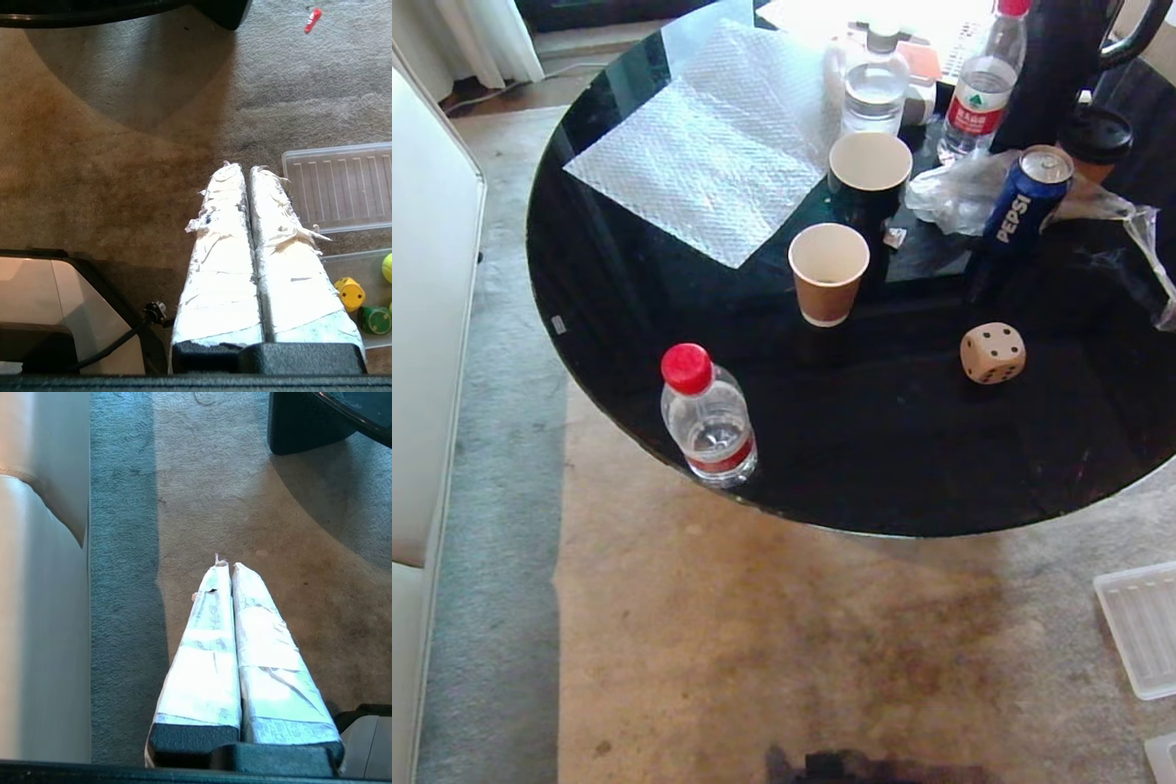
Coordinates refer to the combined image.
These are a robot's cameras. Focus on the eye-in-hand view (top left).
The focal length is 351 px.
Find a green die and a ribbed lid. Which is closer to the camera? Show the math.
Green die: at (374, 320), depth ≈ 65.9 cm
Ribbed lid: at (349, 185), depth ≈ 74.5 cm
Comparison: 65.9 < 74.5
Closer: green die
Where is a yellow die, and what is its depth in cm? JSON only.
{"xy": [350, 293], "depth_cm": 66.5}
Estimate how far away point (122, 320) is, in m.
0.501
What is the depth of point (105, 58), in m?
0.791
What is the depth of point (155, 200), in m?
0.744
